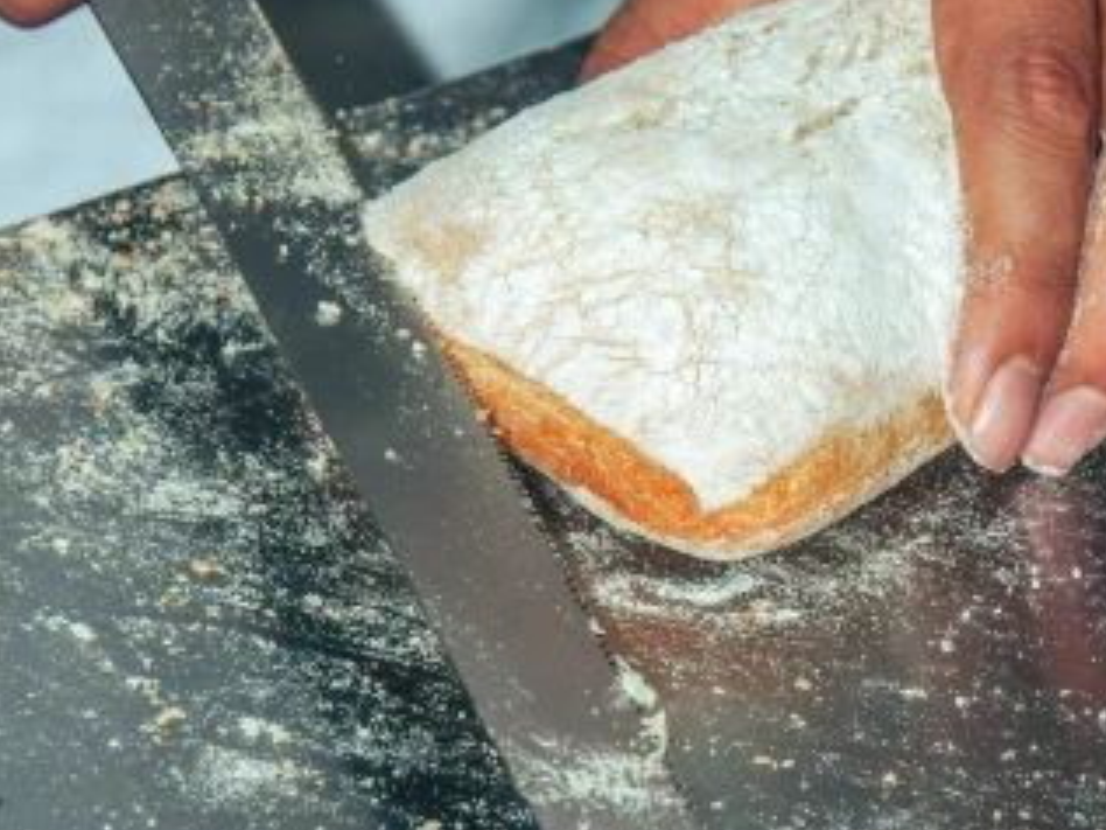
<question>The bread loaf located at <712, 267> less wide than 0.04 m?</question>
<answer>No.</answer>
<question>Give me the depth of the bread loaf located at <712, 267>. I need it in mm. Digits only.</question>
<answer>629</answer>
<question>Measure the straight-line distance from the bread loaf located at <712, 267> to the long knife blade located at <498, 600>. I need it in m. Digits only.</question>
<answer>0.07</answer>
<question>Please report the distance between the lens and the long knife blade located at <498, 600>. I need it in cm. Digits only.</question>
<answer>61</answer>
